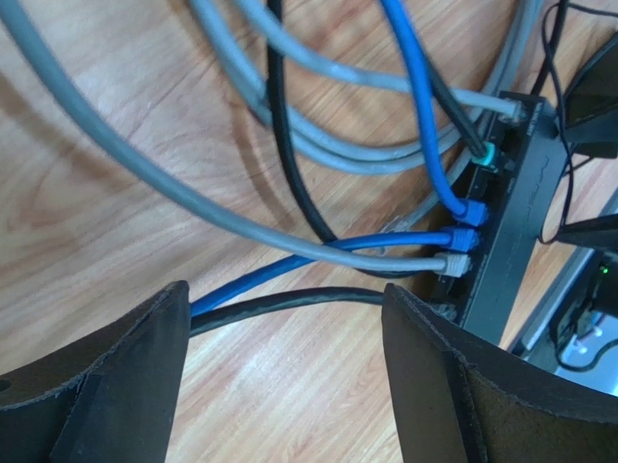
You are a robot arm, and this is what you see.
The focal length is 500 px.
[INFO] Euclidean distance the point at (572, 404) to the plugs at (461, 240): 21.0 cm
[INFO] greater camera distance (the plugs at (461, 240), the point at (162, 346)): the plugs at (461, 240)
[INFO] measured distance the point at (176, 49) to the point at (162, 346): 10.0 cm
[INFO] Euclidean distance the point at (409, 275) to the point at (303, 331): 7.4 cm
